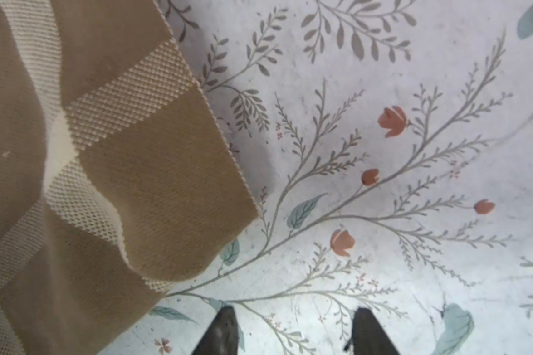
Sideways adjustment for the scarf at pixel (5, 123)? 6.0 inches to the left
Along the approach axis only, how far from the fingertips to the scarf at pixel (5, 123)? 3.3 inches
